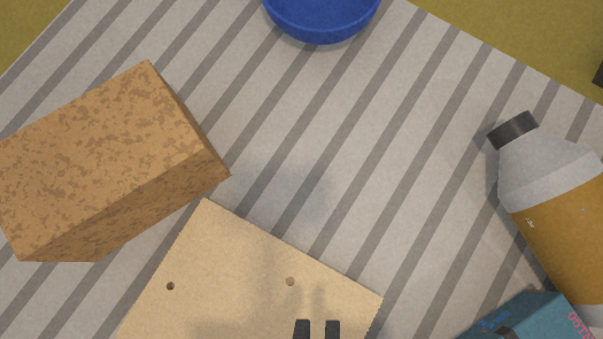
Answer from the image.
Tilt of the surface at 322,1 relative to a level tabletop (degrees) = 0
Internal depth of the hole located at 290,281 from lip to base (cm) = 0.4
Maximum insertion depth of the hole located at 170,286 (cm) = 0.9
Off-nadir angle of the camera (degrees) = 17
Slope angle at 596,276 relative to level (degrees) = 49
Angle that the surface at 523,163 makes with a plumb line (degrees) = 32
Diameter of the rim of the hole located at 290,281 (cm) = 0.6
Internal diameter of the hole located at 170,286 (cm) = 0.6
